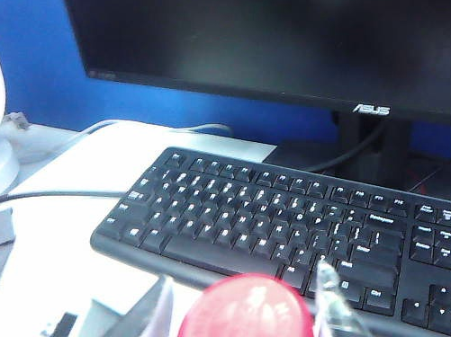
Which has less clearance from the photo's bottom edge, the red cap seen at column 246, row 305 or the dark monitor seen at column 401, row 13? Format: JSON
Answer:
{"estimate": "the red cap"}
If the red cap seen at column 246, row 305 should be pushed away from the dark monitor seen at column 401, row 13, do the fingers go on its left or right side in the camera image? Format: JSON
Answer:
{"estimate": "right"}
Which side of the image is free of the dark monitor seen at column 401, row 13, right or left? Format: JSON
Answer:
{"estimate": "left"}
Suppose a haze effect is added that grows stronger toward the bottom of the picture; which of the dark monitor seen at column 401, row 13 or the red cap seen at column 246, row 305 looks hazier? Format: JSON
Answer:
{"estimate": "the red cap"}
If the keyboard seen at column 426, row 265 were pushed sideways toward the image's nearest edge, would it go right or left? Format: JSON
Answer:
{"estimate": "right"}
